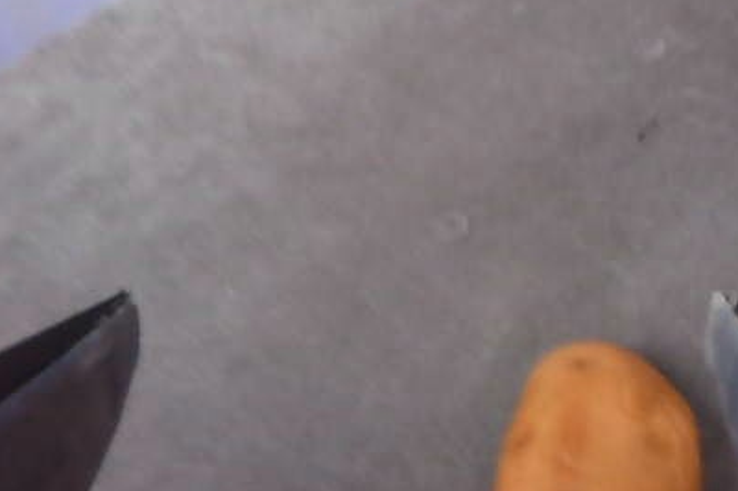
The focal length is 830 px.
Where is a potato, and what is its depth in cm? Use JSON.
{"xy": [600, 471], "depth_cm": 24.7}
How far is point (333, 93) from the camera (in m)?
0.455
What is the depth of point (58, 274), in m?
0.406
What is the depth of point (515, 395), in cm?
32.4
